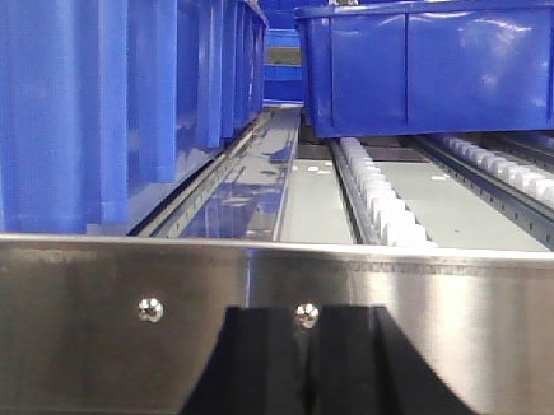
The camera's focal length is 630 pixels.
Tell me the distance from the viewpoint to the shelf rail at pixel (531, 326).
Approximately 9.0 inches

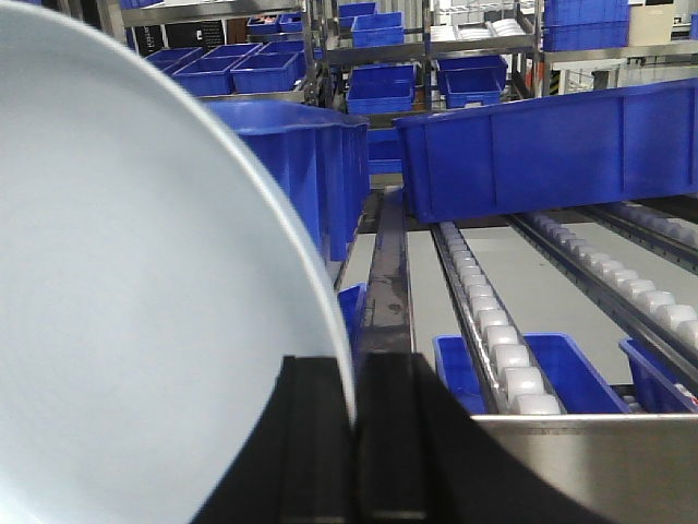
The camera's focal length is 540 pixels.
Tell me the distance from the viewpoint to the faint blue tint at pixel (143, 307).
Approximately 5.6 inches

